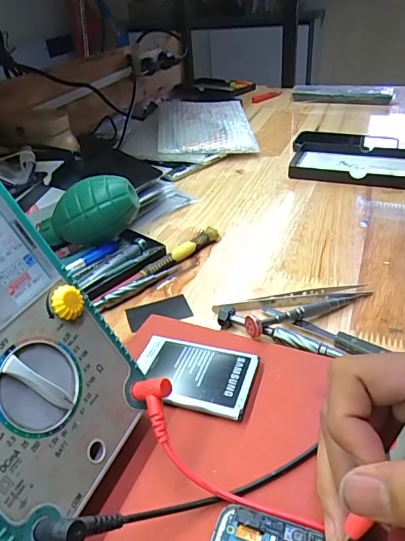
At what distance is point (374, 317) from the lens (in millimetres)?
339

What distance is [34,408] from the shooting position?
0.20 m

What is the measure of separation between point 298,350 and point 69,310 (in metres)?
0.17

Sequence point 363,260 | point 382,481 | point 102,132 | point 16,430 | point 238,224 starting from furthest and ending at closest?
point 102,132, point 238,224, point 363,260, point 16,430, point 382,481

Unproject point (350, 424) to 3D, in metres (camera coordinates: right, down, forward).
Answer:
(0.060, 0.062, 0.173)

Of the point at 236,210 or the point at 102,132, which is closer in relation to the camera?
the point at 236,210

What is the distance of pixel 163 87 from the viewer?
40.45 inches

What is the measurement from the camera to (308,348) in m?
0.30

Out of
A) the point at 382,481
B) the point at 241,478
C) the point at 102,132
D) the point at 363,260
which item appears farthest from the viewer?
the point at 102,132

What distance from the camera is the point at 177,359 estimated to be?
292mm

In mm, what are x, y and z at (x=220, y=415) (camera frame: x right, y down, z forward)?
(10, 86, 256)

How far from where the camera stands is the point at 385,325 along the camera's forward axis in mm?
330

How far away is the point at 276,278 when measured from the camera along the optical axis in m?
0.39

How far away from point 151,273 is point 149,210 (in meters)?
0.12

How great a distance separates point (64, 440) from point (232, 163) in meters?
0.50

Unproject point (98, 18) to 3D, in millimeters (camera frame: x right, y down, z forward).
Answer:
(-235, -570, 977)

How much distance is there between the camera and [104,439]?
0.22 metres

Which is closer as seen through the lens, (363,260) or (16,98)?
(363,260)

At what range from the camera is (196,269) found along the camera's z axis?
1.339 ft

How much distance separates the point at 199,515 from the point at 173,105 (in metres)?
0.71

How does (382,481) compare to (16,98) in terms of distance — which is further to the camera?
(16,98)

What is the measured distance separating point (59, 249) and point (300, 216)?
263 millimetres

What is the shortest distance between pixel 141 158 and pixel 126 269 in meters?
0.30
